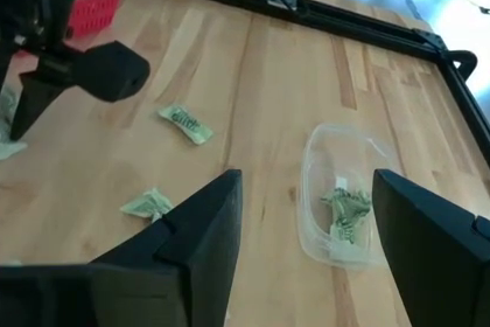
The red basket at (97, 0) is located 43.8 cm from the end effector's fingertips.
